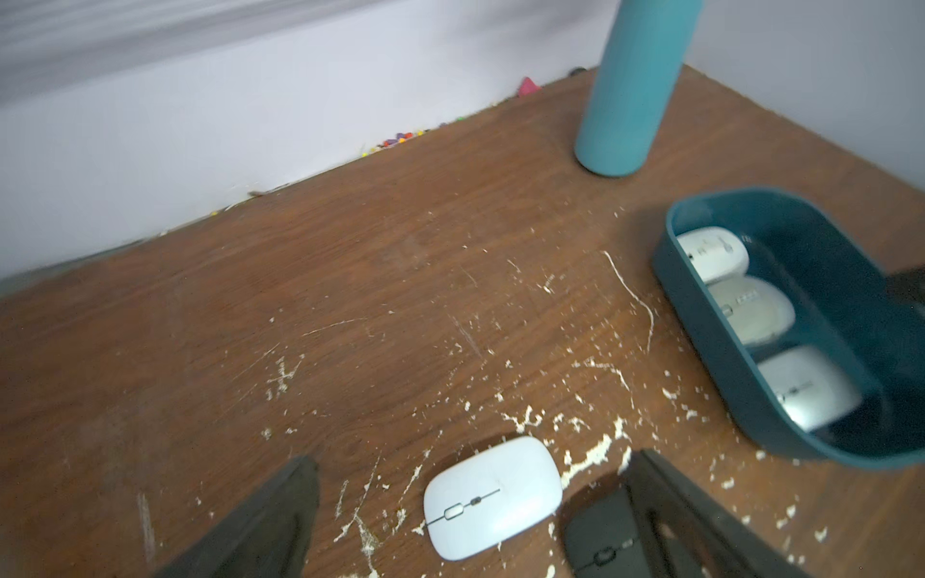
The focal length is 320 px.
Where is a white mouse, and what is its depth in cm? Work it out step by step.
Location: (486, 498)
Edge pixels: (427, 528), (556, 465)
Size in pixels = √((556 − 427)² + (528 − 465)²) = 144 px
Real size ≈ 11.0 cm
Distance = focal length × real size / size in pixels = 320 × 11.0 / 144 = 24.4 cm
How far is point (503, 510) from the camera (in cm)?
24.4
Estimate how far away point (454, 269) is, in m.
0.39
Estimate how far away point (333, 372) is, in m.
0.33
